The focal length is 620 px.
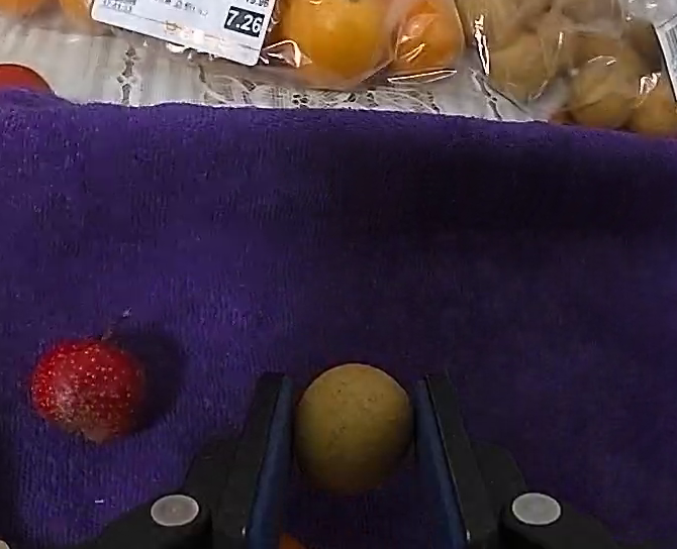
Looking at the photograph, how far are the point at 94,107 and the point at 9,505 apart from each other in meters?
0.090

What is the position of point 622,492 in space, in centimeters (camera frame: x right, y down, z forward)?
(7.5, 5.9, 14.6)

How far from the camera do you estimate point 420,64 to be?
190mm

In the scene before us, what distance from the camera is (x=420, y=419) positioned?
108 mm

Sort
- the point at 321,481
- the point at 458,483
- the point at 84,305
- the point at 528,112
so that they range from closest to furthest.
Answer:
the point at 458,483, the point at 321,481, the point at 84,305, the point at 528,112

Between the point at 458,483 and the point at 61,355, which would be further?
the point at 61,355

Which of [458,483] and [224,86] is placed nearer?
[458,483]

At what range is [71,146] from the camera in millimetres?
125

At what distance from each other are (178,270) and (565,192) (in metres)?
0.104

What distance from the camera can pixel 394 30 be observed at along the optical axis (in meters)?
0.178

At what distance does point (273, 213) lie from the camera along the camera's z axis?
14.5cm

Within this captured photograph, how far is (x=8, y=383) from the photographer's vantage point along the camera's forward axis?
0.124 m

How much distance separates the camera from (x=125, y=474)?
12.6 cm

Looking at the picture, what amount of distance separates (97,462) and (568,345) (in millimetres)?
124

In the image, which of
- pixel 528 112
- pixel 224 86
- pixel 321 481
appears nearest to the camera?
pixel 321 481

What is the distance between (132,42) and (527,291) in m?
0.146

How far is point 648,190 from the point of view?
0.167 metres

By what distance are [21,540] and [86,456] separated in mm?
25

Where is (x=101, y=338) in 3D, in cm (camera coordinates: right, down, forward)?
(-5.4, 1.5, 13.4)

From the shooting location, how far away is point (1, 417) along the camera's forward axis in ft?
0.396

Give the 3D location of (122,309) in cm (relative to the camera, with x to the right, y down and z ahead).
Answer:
(-5.0, 0.8, 13.8)

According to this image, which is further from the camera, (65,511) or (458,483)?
(65,511)
